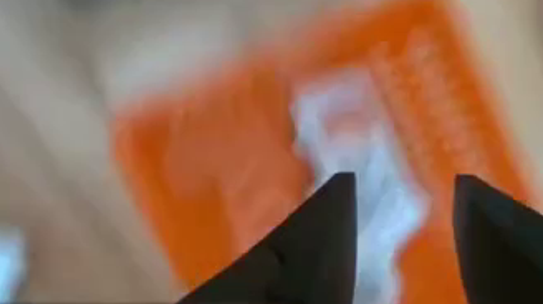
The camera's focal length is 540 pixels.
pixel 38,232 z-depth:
7.1 inches
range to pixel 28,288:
7.1 inches
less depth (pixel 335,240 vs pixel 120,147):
Pixel 335,240
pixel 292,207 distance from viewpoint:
8.1 inches
